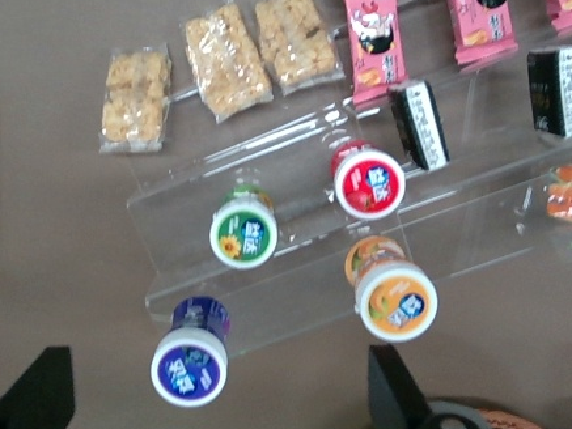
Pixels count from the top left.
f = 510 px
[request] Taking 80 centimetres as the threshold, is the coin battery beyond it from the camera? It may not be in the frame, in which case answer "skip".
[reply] skip
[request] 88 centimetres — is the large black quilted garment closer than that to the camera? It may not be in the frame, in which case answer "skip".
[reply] skip
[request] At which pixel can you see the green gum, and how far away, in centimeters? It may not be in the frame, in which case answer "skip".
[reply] x=242, y=230, 41 centimetres
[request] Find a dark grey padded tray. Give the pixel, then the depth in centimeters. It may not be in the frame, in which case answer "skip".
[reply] skip
